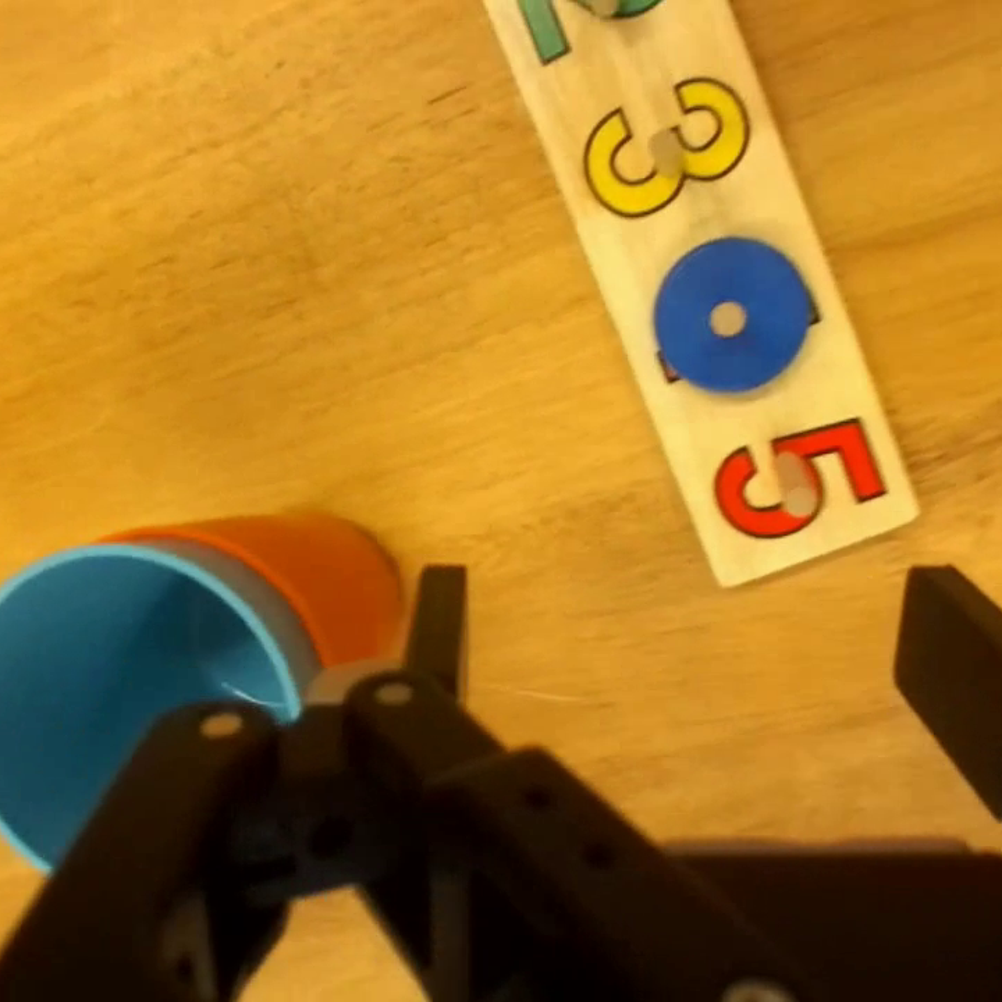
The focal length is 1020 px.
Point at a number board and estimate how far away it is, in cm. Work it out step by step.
Position in the image: (643, 253)
Edge pixels: (604, 299), (811, 216)
Size in the image = √((811 − 604)² + (299 − 216)²) = 223 px
Real size ≈ 5.5 cm
Distance from the camera = focal length × real size / size in the image = 1020 × 5.5 / 223 = 25.2 cm
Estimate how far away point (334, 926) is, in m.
0.328
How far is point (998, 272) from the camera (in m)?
0.256
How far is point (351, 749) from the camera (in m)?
0.115
